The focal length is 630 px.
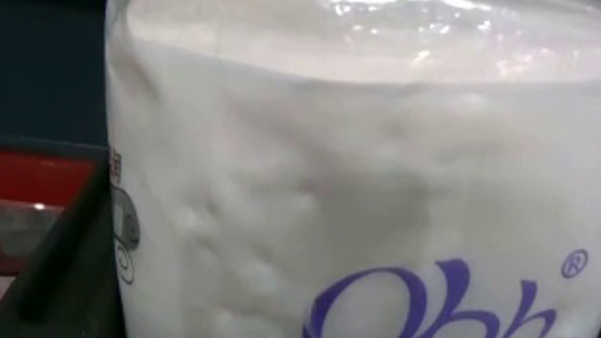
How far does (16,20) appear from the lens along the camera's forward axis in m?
0.446

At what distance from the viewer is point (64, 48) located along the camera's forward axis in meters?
0.436

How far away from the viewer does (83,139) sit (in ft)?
1.294

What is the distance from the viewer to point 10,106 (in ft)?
1.316

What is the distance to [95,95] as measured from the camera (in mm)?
420

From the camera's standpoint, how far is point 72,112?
405mm

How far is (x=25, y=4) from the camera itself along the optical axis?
0.457 meters

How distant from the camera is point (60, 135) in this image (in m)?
0.394
